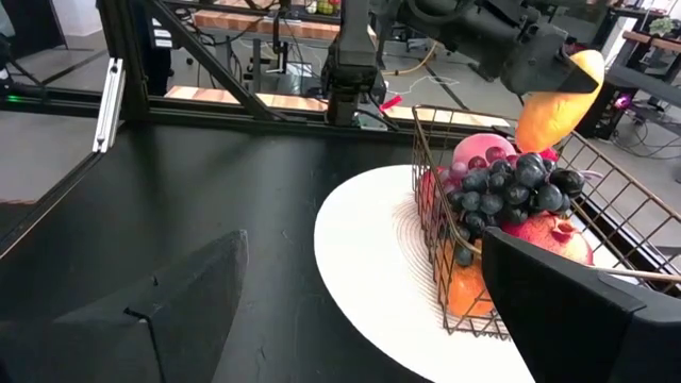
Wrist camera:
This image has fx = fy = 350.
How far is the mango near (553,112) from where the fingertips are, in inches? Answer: approx. 12.8 in
